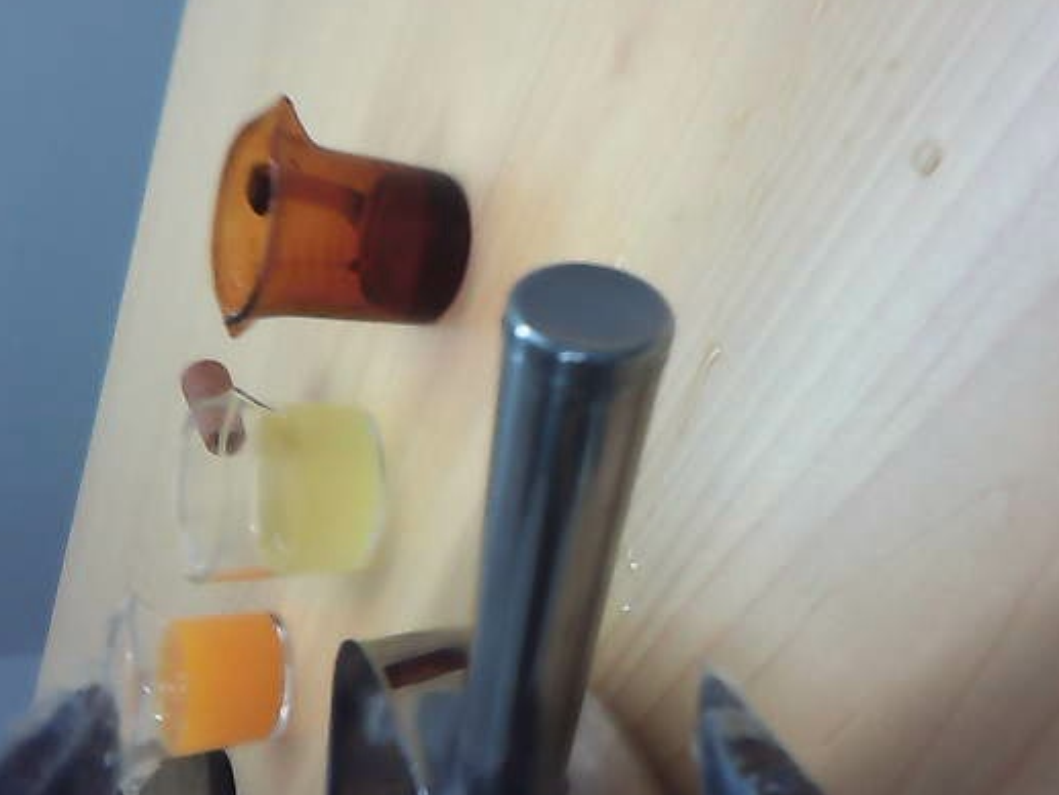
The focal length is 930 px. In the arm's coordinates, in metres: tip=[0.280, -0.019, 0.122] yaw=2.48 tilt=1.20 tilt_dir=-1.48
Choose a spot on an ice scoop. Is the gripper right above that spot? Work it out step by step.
Ice scoop: at (535, 521)
Going straight down, the gripper lands at: (967, 651)
Offset right in the image ≈ -0.001 m
Offset up in the image ≈ 0.018 m
Image right, in the arm's axes = (cos(yaw), sin(yaw)) = (cos(2.48), sin(2.48)) = (-0.789, 0.614)
Image up, in the arm's axes = (-sin(yaw), cos(yaw)) = (-0.614, -0.789)
Move = offset right × image right + offset up × image up = -0.001 × (-0.789, 0.614) + 0.018 × (-0.614, -0.789) = (-0.010, -0.015) m
New position = tip + move = (0.280, -0.019) + (-0.010, -0.015) = (0.270, -0.034) m
Distance to move = √((-0.010)² + (-0.015)²) = 0.018 m
Lined up (within 0.02 m)? 0.018 < 0.02, so yes
